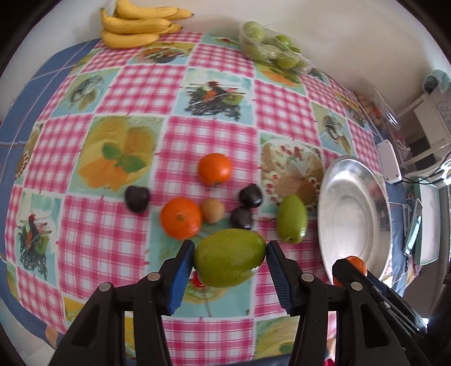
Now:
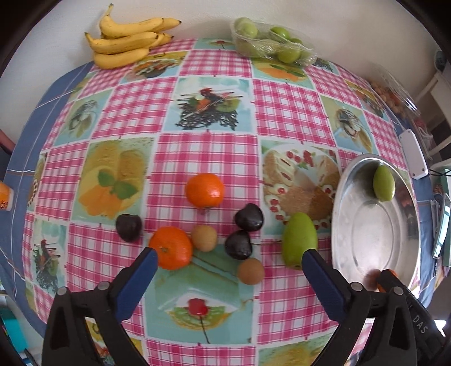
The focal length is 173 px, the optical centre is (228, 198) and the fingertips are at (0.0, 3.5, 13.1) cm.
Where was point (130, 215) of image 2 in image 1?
[139, 188]
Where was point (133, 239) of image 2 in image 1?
[140, 211]
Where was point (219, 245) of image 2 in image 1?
[222, 219]
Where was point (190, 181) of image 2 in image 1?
[202, 159]
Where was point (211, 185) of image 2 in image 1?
[221, 165]
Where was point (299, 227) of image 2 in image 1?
[291, 208]
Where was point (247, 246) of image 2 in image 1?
[248, 221]
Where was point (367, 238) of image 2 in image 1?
[345, 226]
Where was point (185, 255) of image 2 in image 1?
[196, 225]
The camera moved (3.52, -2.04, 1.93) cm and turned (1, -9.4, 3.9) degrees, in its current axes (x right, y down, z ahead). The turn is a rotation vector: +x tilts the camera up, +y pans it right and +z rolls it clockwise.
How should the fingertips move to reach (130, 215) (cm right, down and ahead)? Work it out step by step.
In image 1: (139, 188)
Lens distortion: too large to triangulate
Estimated depth: about 15.0 cm
Right of the camera: about -9.6 cm
Down from the camera: about 1.7 cm
Offset = (right, down, depth) - fingertips = (-9.6, 1.7, 15.0) - (0.0, 3.5, 13.1) = (-9.6, -1.8, 1.9) cm
Between the fingers? no
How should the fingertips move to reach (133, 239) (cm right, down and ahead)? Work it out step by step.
In image 1: (140, 211)
Lens distortion: too large to triangulate
Estimated depth: about 14.7 cm
Right of the camera: about -9.3 cm
Down from the camera: about 4.0 cm
Offset = (right, down, depth) - fingertips = (-9.3, 4.0, 14.7) - (0.0, 3.5, 13.1) = (-9.3, 0.5, 1.6) cm
Between the fingers? no
